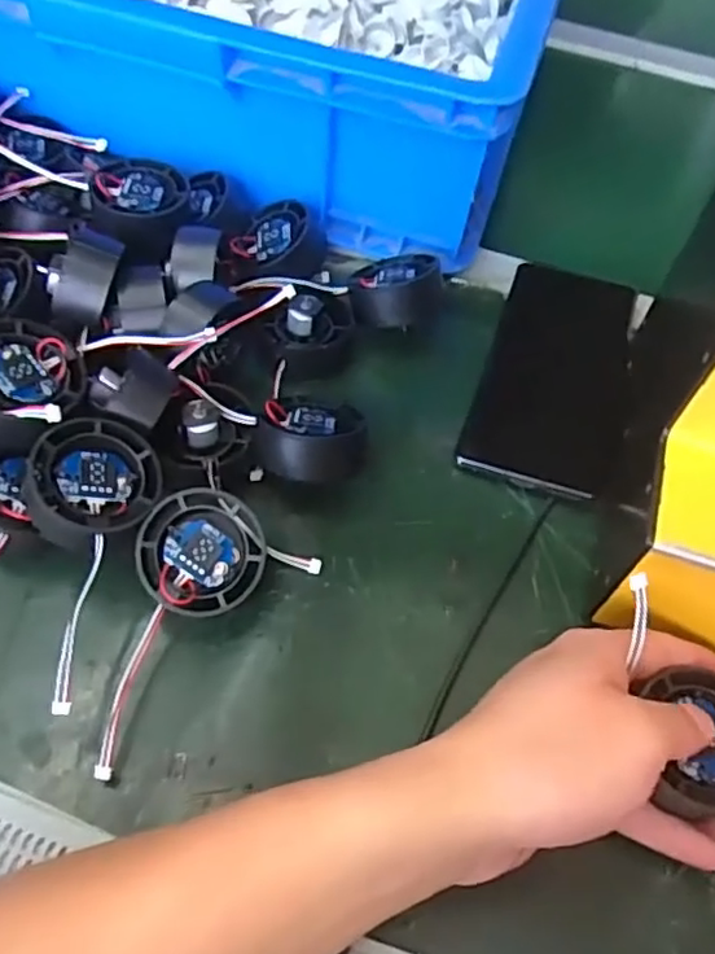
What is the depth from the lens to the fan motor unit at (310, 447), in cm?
36.6
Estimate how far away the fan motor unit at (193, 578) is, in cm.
31.3
